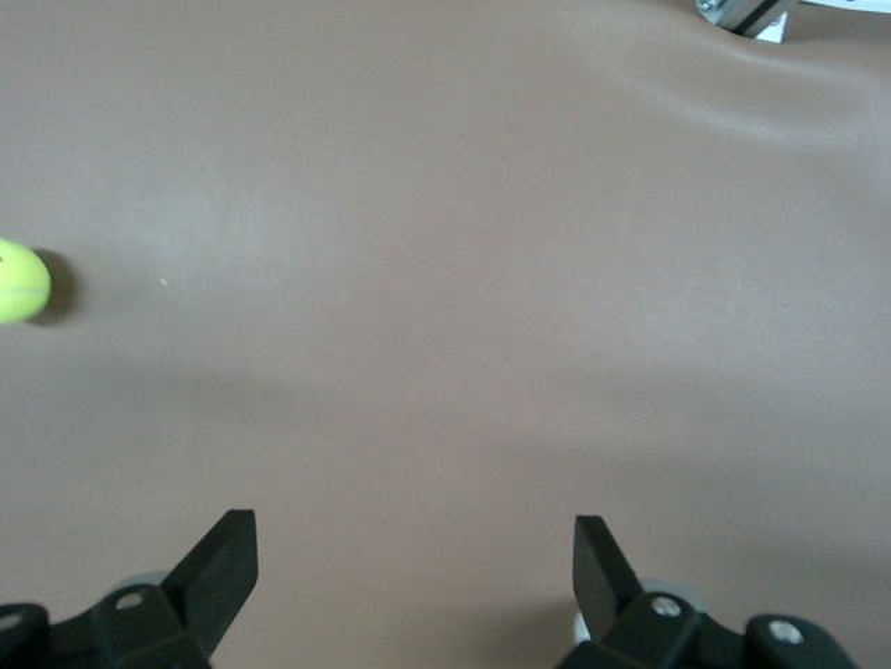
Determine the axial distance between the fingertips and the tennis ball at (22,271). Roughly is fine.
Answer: 11 inches
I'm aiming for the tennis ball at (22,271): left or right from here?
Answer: left
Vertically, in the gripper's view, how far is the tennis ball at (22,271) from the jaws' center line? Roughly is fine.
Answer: up: 4 inches
